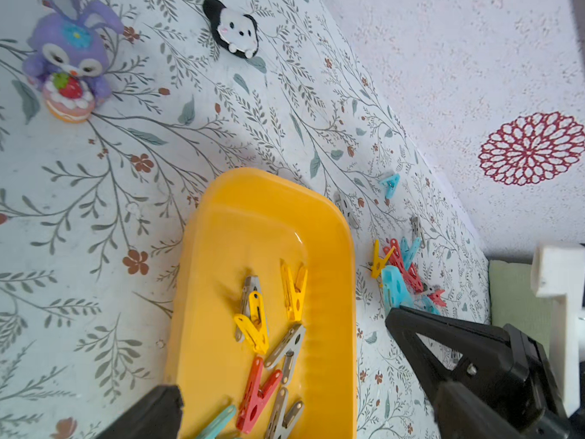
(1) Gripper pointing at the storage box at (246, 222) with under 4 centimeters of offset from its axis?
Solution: no
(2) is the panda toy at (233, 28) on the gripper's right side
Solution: no
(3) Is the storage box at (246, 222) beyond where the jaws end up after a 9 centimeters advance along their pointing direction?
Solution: yes
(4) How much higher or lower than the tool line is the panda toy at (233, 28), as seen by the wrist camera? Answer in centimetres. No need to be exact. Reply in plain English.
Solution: About 14 centimeters up.
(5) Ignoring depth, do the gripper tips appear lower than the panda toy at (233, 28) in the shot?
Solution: Yes.
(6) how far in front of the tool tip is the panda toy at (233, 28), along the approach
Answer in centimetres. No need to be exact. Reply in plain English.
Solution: The panda toy at (233, 28): 30 centimeters.
